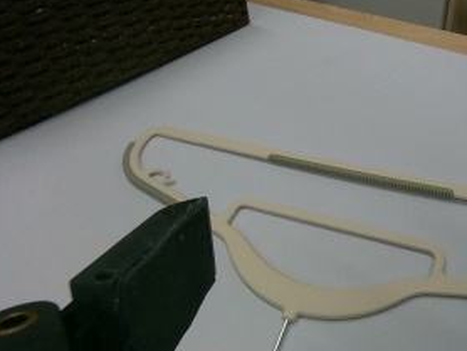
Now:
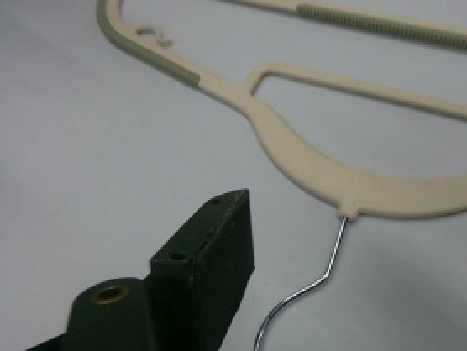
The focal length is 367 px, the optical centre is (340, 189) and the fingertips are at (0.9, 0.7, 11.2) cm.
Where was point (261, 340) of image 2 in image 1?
out of view
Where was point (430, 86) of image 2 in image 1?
[361, 216]
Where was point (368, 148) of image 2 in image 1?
[310, 265]
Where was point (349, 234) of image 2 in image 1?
[289, 332]
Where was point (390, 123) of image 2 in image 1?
[329, 245]
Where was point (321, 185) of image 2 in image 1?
[272, 294]
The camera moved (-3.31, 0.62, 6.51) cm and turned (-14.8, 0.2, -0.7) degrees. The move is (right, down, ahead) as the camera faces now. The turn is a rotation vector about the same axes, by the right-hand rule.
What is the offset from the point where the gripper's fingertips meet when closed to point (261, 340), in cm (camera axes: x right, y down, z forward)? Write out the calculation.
Same point in image 1: out of view, so can't triangulate
Depth by eye ≈ 13.2 cm
Right of the camera = (x − centre x) × depth ÷ focal length = (261 − 340) × 13.2 ÷ 367 = -2.8 cm
Down from the camera = (y − centre y) × depth ÷ focal length = (340 − 189) × 13.2 ÷ 367 = 5.4 cm
From the fingertips = (right, down, depth) − fingertips = (-2.8, 5.4, 13.2) − (0.9, 0.7, 11.2) = (-3.7, 4.7, 2.0) cm
Between the fingers? no
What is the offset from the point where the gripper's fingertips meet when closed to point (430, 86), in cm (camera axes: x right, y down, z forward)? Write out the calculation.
Same point in image 1: (361, 216)
Lens distortion: small
Corrected for the turn = (361, 216) rotated by (14.8, -0.2, 0.7) degrees = (360, 121)
Shift in x = 360 − 430 = -70 px
Pixels from centre = 360 − 340 = 20 px
Depth = (focal length × move right − pixels from centre × move ahead) ÷ shift = (367 × (-3.31) − 20 × 6.51) ÷ (-70) = (-1214.77 − 130.2) ÷ (-70) = -1344.97 ÷ (-70) = 19.2 cm
Right of the camera = (x − centre x) × depth ÷ focal length = (430 − 340) × 19.2 ÷ 367 = 4.7 cm
Down from the camera = (y − centre y) × depth ÷ focal length = (86 − 189) × 19.2 ÷ 367 = -5.4 cm
From the fingertips = (right, down, depth) − fingertips = (4.7, -5.4, 19.2) − (0.9, 0.7, 11.2) = (3.8, -6.1, 8.0) cm
Between the fingers? no
